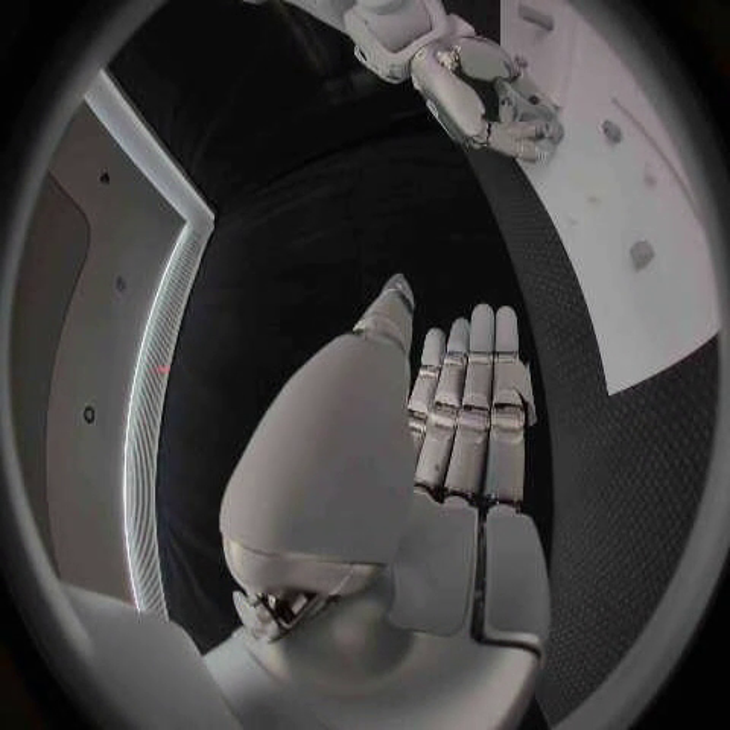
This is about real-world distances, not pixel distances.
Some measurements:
Operator: how far the spot at pixel (418, 234) from the spot at pixel (402, 145)
Robot: About 67.9 centimeters.
Operator: For the spot at pixel (418, 234) and the spot at pixel (402, 145), whose distance to the camera is larger?
Robot: The spot at pixel (402, 145).
Operator: I'd like the distance from the camera to the spot at pixel (356, 163).
Robot: About 106.7 centimeters.
Operator: Who's farther from the camera here, the spot at pixel (370, 131) or the spot at pixel (190, 449)?
Robot: The spot at pixel (370, 131).
